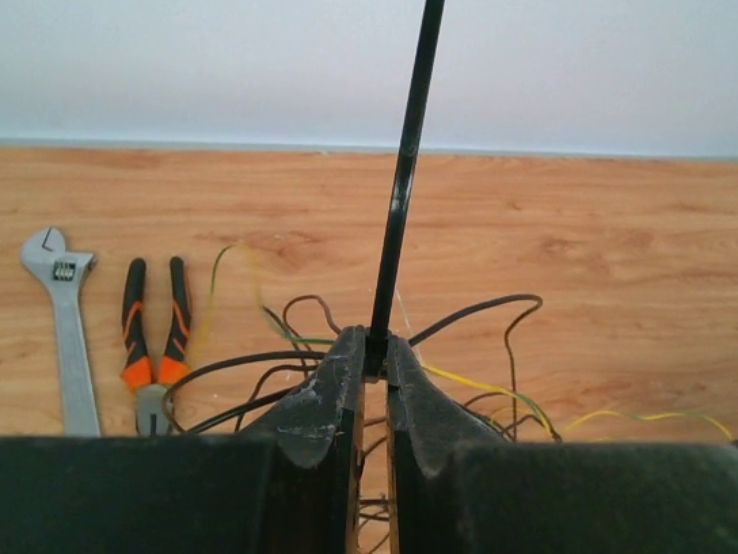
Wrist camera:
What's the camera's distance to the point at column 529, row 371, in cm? 51.8
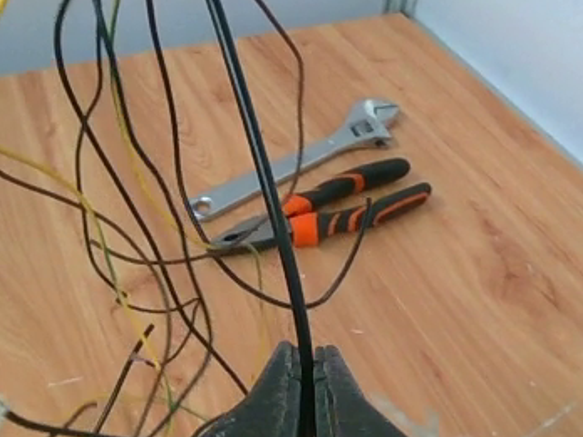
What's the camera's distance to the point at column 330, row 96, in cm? 68.6
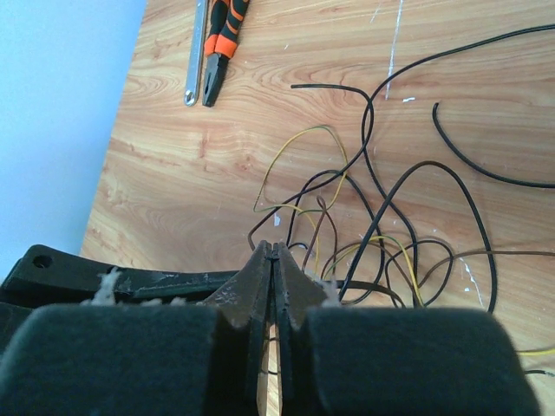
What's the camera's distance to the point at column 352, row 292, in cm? 27.1
